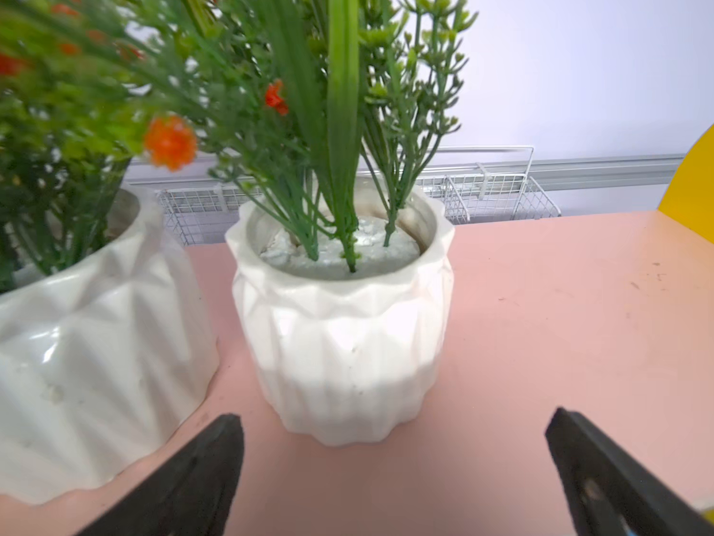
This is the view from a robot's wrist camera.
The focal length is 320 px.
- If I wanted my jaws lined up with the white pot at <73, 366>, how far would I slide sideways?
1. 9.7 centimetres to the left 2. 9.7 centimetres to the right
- 1. 9.7 centimetres to the left
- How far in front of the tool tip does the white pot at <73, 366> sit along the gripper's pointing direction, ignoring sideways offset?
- 1.1 centimetres
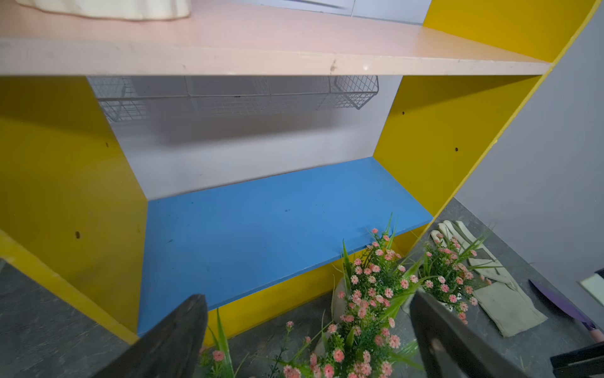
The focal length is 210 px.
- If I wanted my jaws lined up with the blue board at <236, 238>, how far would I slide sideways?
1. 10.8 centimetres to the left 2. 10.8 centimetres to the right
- 1. 10.8 centimetres to the left
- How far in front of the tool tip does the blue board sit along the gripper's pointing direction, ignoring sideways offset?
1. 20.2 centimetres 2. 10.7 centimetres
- 1. 20.2 centimetres
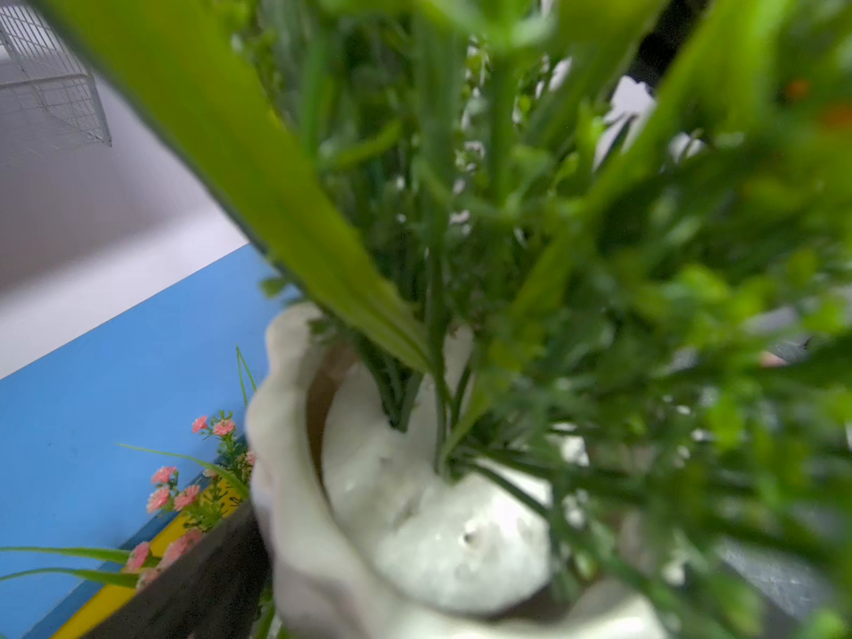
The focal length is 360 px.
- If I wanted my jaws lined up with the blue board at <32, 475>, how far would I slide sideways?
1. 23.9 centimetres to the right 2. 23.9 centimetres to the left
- 2. 23.9 centimetres to the left
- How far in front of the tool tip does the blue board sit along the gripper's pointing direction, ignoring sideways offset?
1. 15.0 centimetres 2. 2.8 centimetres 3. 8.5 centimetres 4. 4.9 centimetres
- 3. 8.5 centimetres
